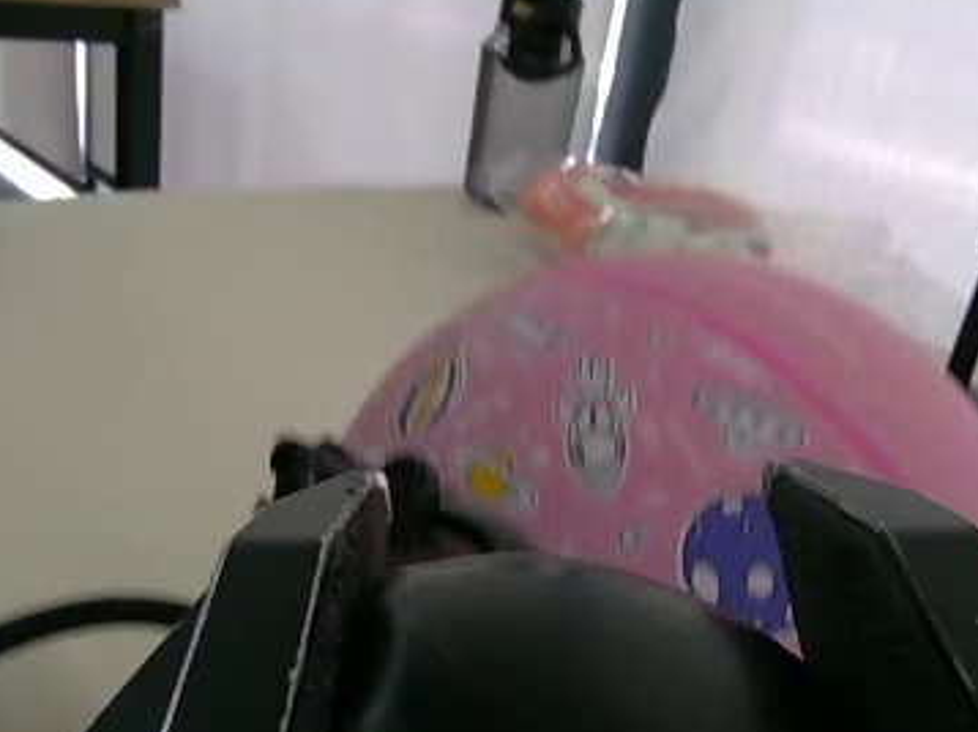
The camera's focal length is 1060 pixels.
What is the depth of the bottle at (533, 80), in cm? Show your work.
Real span: about 8.5 cm
Endpoints: (479, 73), (579, 86)
Span in the image = sqrt((579 - 479)^2 + (86 - 73)^2) = 101 px
Distance = focal length * real span / span in the image = 1060 * 8.5 / 101 = 89.2 cm
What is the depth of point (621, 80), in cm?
109.0
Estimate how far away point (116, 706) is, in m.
0.065
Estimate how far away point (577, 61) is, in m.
0.881
